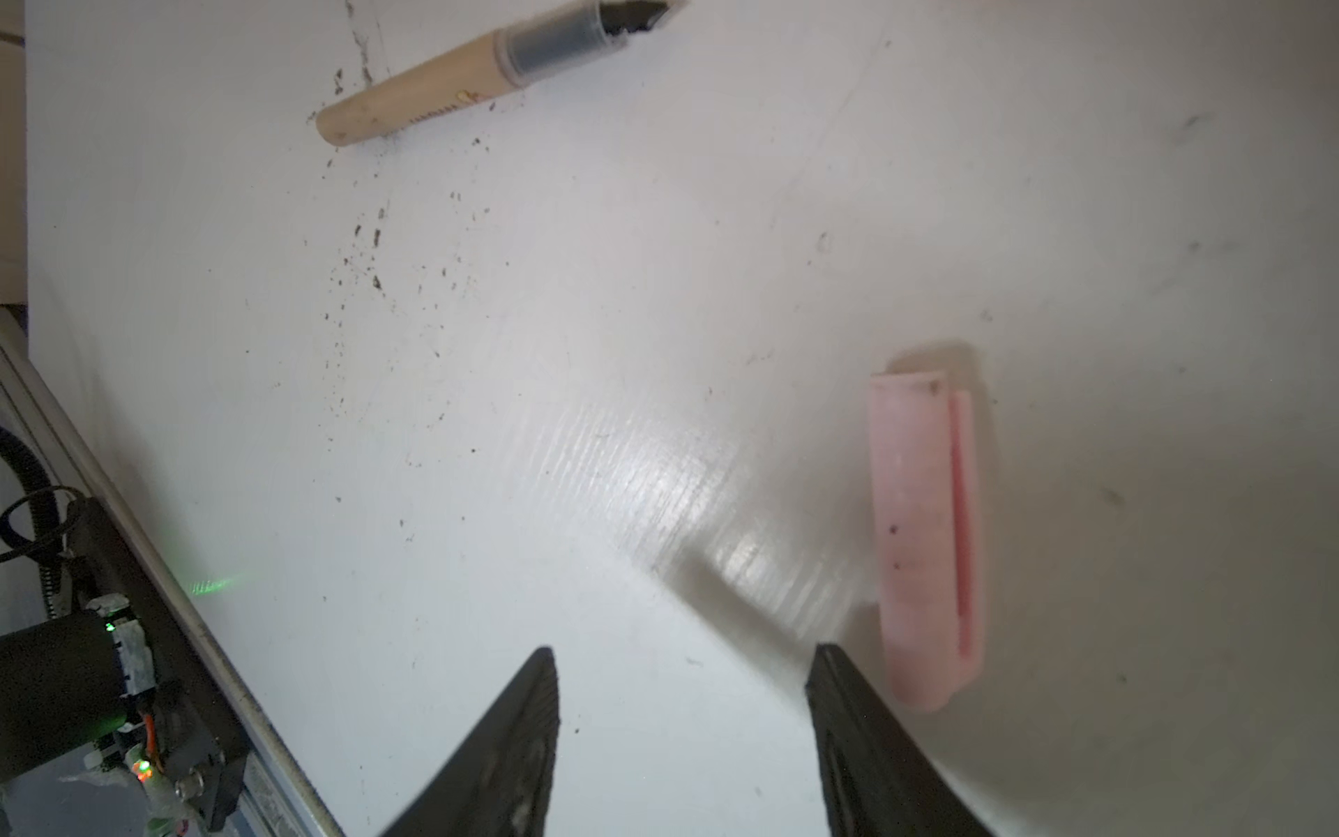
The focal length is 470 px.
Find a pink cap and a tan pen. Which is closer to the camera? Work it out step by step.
Pink cap: at (924, 536), depth ≈ 9.1 cm
Tan pen: at (463, 80), depth ≈ 11.9 cm
Depths: 9.1 < 11.9
Closer: pink cap
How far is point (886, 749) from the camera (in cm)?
6.6
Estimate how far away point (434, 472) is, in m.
0.15
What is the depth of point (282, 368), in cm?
18.7
